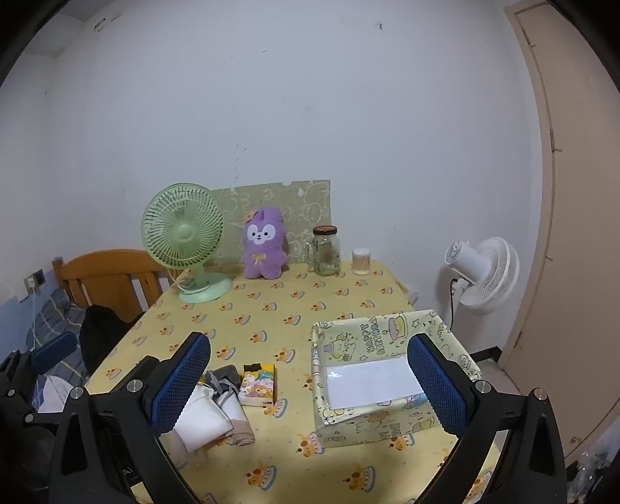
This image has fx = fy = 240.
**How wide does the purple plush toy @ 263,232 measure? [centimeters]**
11.9 cm

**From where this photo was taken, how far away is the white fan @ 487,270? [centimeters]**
63.3 cm

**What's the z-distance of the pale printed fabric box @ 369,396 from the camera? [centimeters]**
30.2 cm

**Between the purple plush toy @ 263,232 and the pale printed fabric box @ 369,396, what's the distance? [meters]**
0.548 m

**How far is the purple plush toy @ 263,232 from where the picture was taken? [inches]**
27.9 in

